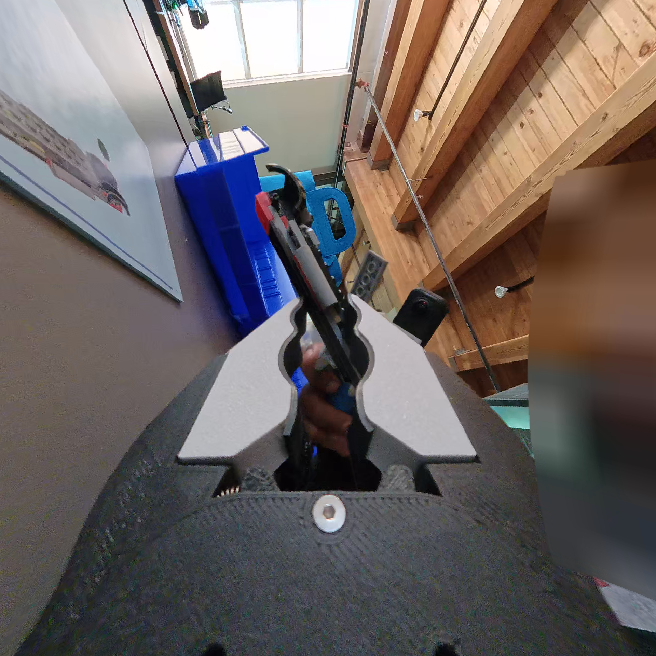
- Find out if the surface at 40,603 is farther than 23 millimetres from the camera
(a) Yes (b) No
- (a)
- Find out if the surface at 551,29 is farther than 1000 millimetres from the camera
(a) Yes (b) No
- (a)
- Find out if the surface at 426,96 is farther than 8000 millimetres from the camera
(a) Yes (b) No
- (b)
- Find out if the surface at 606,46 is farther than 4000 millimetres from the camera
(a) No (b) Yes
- (a)
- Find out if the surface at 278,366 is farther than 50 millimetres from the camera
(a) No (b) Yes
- (b)
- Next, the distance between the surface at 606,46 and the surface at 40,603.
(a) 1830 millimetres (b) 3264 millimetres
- (b)
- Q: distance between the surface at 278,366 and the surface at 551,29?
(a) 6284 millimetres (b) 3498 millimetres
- (b)
